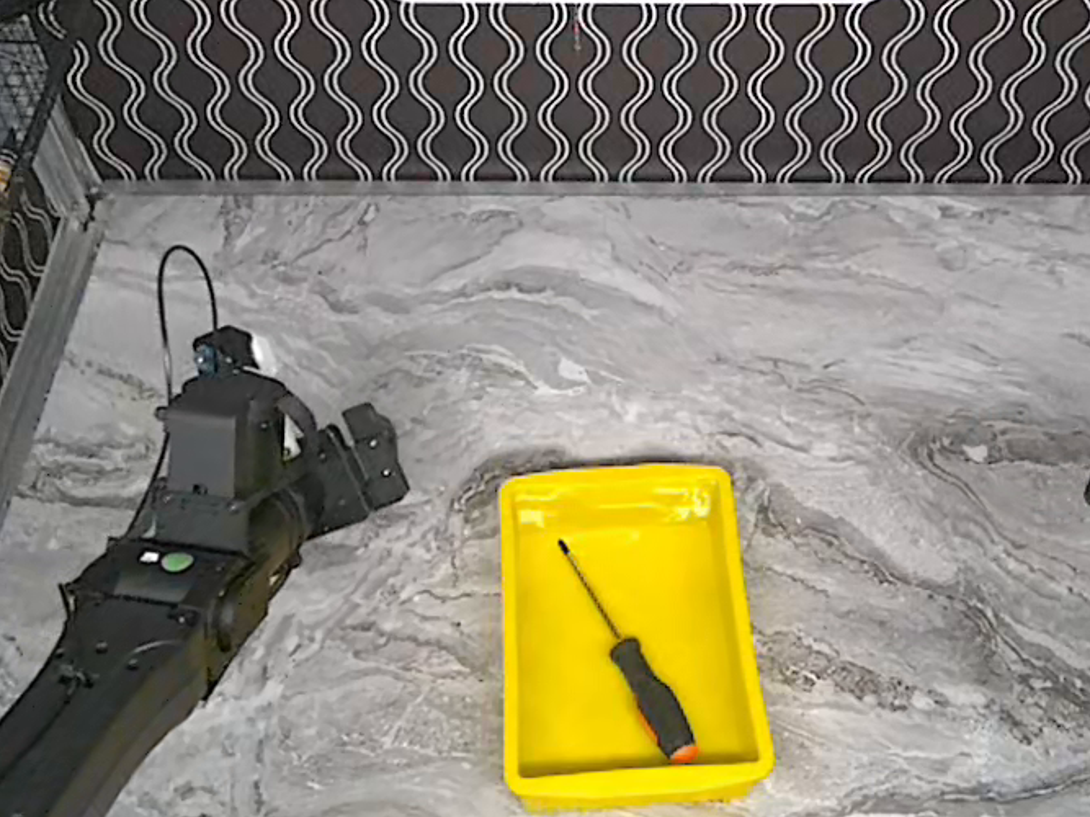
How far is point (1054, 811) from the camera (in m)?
0.852
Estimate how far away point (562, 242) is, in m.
1.188
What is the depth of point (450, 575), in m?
0.967
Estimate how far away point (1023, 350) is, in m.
1.113
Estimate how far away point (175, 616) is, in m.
0.588
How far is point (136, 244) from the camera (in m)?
1.189
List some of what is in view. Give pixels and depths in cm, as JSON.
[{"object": "black orange screwdriver", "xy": [656, 709], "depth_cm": 87.6}, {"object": "yellow plastic bin", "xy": [662, 553], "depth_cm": 96.5}]
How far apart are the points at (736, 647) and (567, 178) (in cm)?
57.5
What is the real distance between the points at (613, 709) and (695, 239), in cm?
47.6
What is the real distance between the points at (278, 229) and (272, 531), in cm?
55.8
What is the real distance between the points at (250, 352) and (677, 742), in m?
0.399
